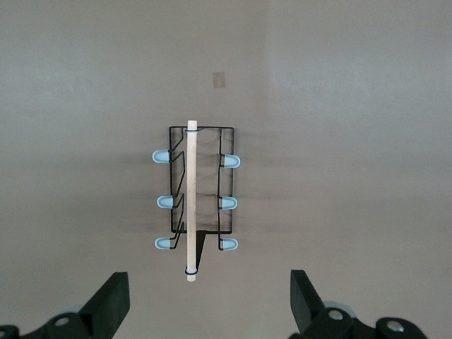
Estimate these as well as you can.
The dowel @ column 192, row 126 — how much sideways and how much up or down to line up in cm? Just the number. Use signs: + is right and up. -> -4.0, 10.7
Ignoring left-right and up-down, how far ahead of the fingers along the gripper's pointing direction is the dowel @ column 192, row 126 in cm? Just the number. -> 22.9
